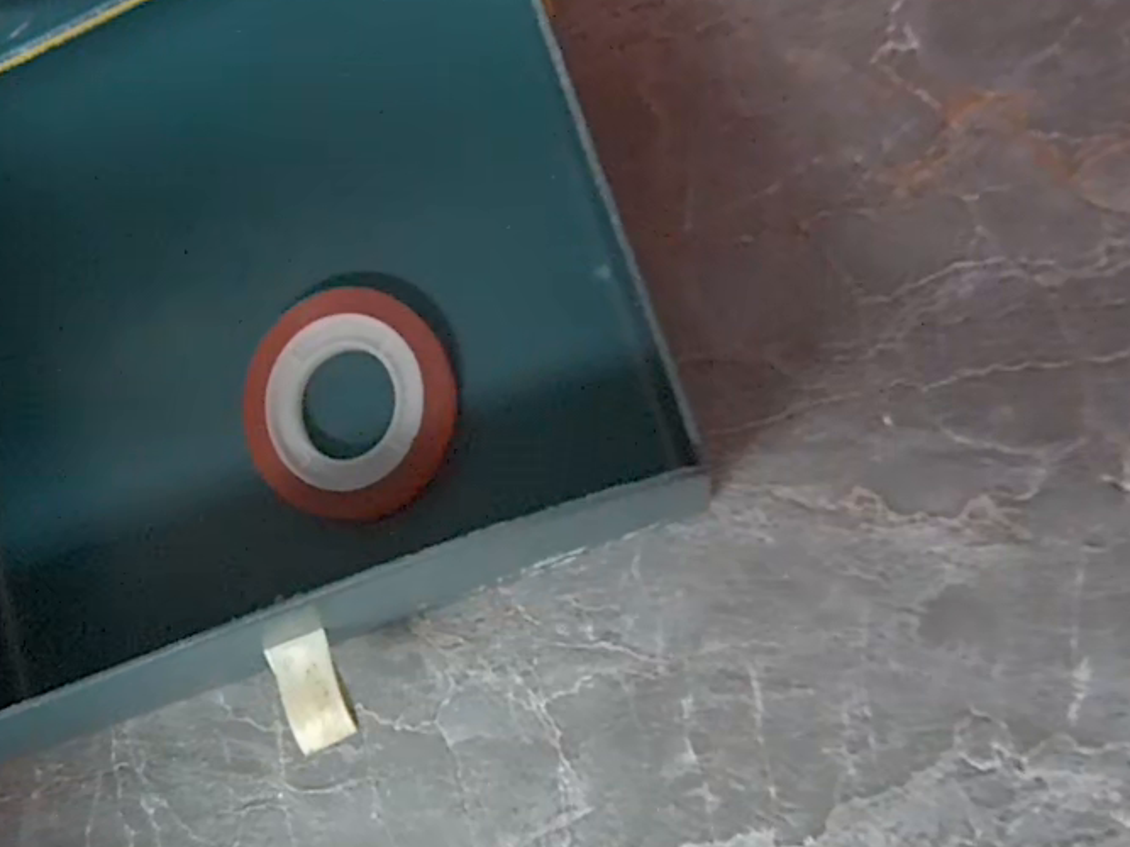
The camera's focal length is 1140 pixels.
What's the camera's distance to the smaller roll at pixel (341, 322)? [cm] 27.8 cm
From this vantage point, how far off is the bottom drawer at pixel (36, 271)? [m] 0.310 m
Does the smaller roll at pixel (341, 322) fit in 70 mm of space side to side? yes
